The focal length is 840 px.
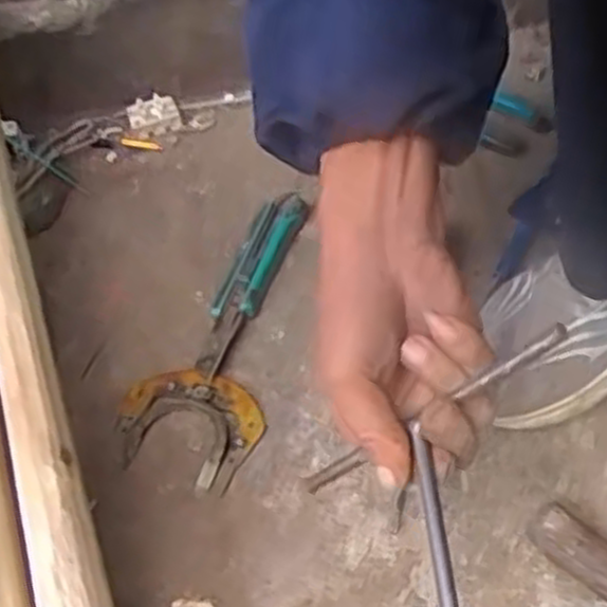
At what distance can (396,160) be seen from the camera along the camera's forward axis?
1.419ft

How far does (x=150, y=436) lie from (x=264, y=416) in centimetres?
8.2

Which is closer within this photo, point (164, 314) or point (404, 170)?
point (404, 170)

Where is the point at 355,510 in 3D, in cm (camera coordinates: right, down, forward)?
(3.6, 13.9, 55.5)

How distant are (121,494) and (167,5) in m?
0.440

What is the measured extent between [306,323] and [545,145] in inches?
10.79

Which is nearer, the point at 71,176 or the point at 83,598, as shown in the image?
the point at 83,598

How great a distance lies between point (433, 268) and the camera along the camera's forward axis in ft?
1.393

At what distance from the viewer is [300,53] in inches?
17.10

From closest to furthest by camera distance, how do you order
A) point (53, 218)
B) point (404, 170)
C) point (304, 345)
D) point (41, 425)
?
point (404, 170)
point (41, 425)
point (304, 345)
point (53, 218)

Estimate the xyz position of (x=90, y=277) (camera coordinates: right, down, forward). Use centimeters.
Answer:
(-17.2, -1.8, 72.8)

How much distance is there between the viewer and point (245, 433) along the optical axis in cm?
60.3

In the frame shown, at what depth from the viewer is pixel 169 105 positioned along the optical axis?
0.836 m

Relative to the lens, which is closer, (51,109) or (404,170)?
(404,170)

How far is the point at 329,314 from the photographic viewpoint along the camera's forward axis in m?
0.416

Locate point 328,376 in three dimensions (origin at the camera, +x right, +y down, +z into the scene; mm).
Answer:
(13, 36, 404)

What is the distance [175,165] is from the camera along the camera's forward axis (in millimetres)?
804

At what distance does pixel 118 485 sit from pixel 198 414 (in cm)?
7.4

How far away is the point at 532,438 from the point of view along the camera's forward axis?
56.4 cm

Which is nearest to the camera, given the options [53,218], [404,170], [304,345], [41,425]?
[404,170]

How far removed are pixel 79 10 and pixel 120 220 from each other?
0.180 meters

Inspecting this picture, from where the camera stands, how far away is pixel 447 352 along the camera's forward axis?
402 mm

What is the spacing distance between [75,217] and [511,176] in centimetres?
38.1
